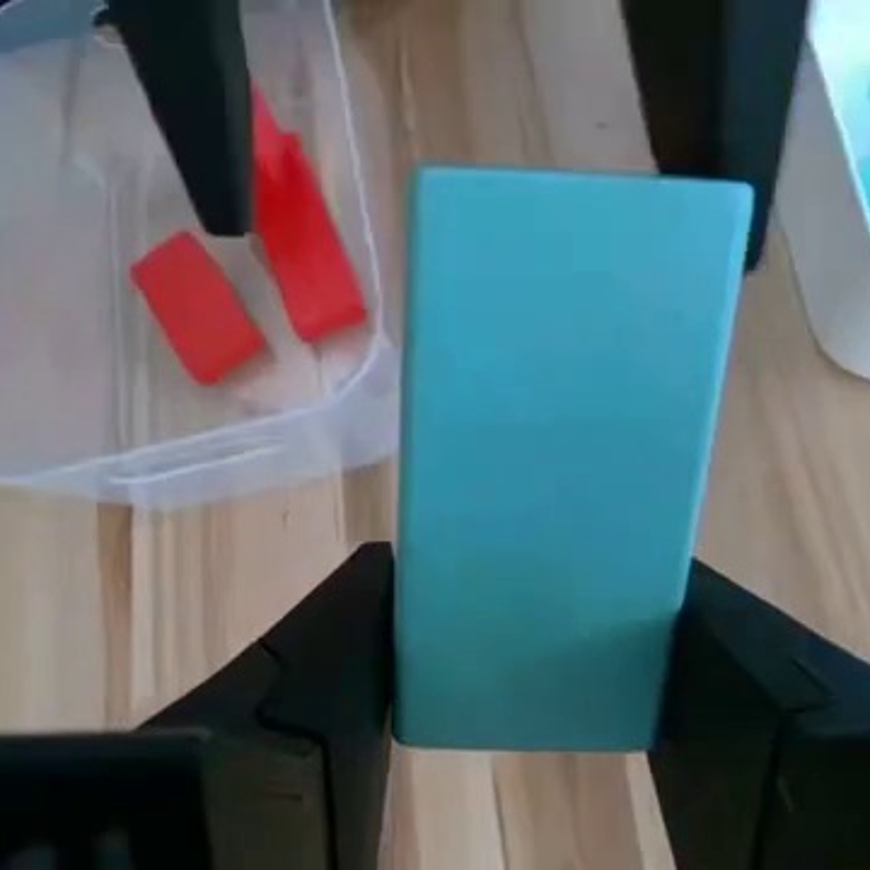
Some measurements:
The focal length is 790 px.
### Camera-to-red block at pixel (180, 276) range? Round it. Write numbers in words.
Thirteen inches.

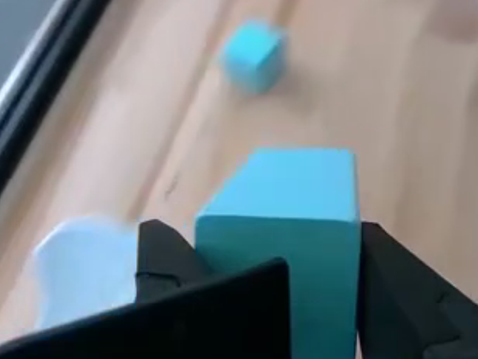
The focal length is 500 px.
### Camera-to-small teal block at pixel (255, 48) range? Round it. Write numbers in words.
Thirteen inches.

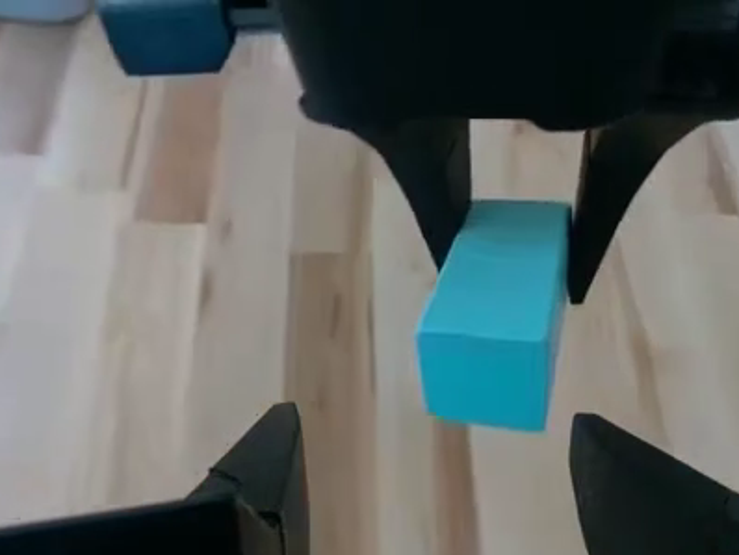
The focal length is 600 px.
### Camera-to-small teal block at pixel (487, 336) range? Round it. Write numbers in words.
Five inches.

